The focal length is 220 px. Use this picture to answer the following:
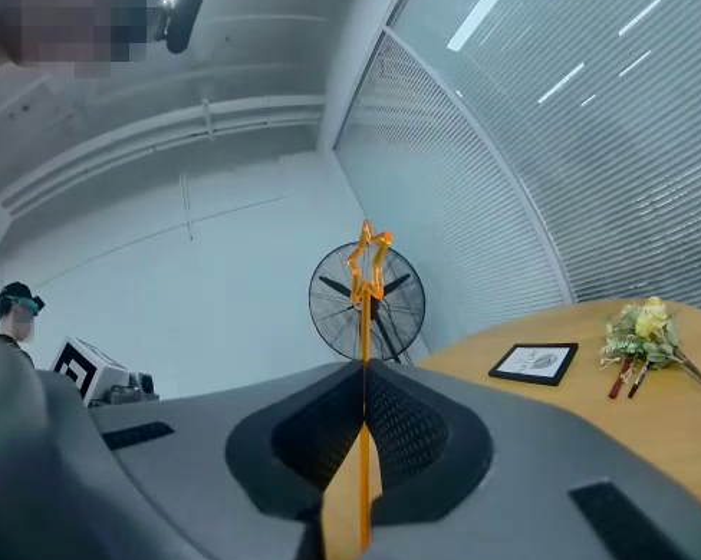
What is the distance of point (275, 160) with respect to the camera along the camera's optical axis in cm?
185.8

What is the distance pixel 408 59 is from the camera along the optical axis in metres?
0.767

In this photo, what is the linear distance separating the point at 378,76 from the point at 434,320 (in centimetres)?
164.9

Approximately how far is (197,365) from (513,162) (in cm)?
218.3

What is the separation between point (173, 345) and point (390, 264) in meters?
1.661

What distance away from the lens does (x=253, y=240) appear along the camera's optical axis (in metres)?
1.662

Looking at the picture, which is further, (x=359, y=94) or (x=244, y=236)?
(x=244, y=236)

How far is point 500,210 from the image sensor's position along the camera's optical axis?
76.8cm

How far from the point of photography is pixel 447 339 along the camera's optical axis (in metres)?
1.384

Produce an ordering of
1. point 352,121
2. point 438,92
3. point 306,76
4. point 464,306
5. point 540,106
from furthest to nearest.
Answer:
point 306,76 > point 352,121 > point 464,306 > point 438,92 > point 540,106

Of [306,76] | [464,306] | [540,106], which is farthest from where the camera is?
[306,76]

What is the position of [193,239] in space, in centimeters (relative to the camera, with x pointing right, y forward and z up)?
(-127.0, 152.5, 29.9)

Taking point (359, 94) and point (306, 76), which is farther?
point (306, 76)

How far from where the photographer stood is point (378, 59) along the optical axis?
0.912 metres

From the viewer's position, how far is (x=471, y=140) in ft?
2.422

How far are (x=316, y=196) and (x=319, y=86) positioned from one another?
3.353 feet

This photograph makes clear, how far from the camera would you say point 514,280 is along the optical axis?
32.54 inches

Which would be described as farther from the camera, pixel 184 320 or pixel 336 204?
pixel 336 204

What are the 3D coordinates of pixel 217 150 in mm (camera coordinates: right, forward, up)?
(-1315, 1705, 1219)

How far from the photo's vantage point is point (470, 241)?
3.181ft

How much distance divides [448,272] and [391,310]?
0.458m

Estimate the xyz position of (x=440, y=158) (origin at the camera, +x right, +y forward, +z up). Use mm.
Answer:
(445, 920, 599)

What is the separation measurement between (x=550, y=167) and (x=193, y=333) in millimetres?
2213
